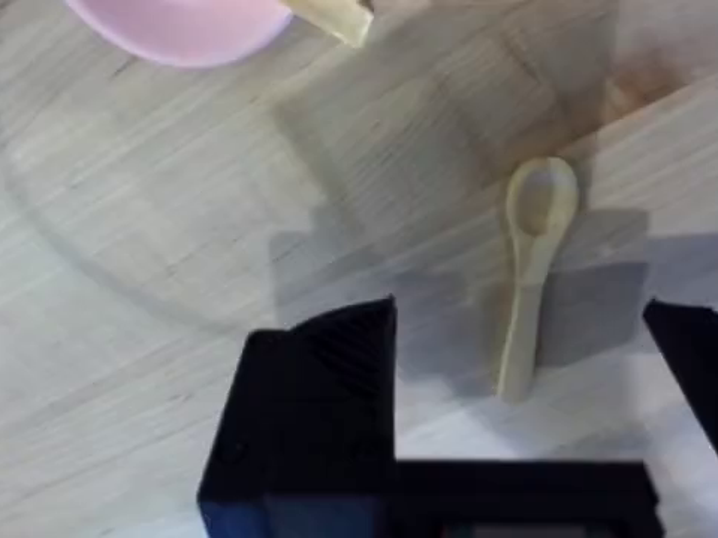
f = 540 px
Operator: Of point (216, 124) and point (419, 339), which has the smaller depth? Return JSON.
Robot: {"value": "point (216, 124)"}
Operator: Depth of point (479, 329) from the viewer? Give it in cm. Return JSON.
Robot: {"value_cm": 22.3}
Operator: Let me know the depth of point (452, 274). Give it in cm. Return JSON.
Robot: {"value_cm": 21.1}
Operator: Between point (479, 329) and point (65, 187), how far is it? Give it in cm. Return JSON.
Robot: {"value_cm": 16.4}
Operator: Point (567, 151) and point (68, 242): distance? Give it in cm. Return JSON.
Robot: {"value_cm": 18.5}
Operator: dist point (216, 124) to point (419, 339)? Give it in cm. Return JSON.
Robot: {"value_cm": 11.4}
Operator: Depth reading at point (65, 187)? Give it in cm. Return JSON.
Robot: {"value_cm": 20.0}
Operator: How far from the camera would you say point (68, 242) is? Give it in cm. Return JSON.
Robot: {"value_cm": 21.0}
